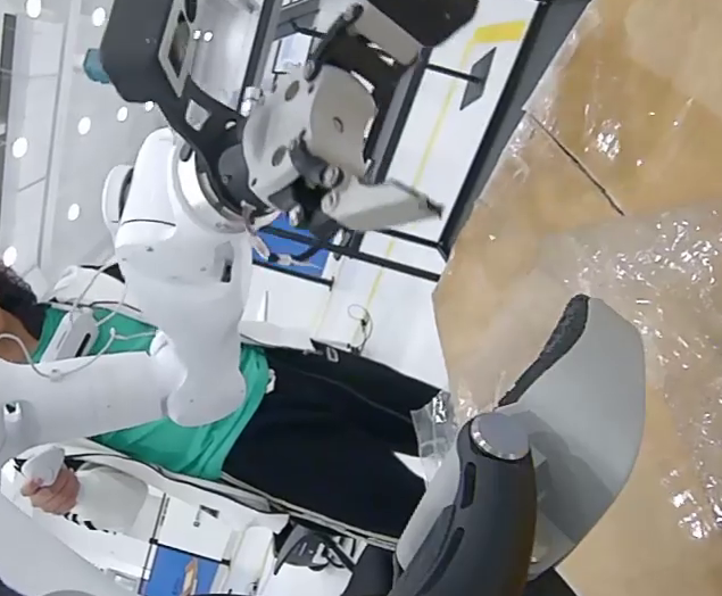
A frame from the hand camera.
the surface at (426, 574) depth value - 7.4 centimeters.
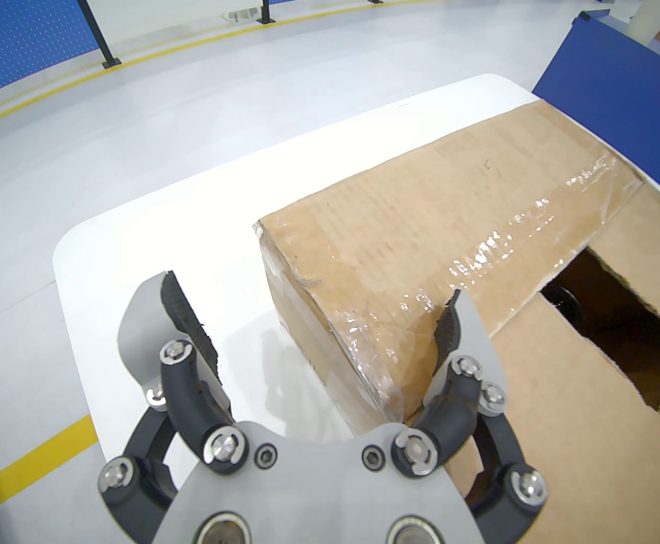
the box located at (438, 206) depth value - 16.4 centimeters.
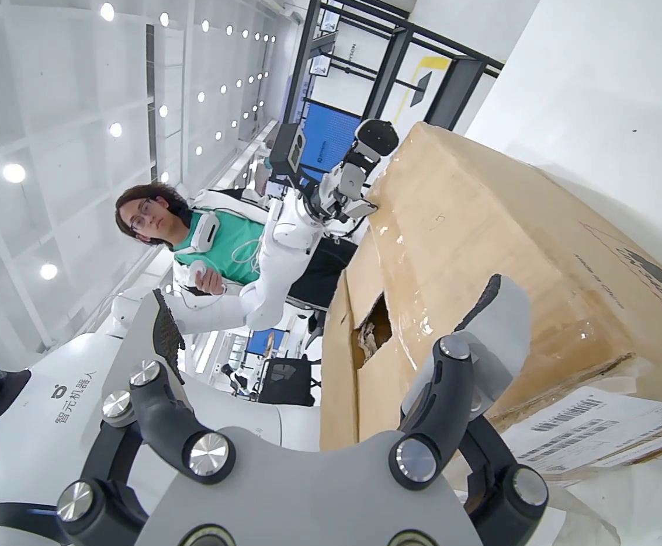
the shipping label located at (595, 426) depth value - 12.9 centimeters.
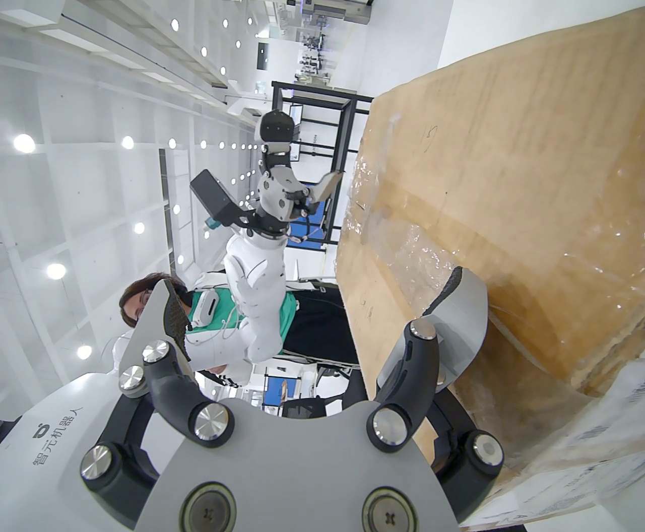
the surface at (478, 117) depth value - 10.9 centimeters.
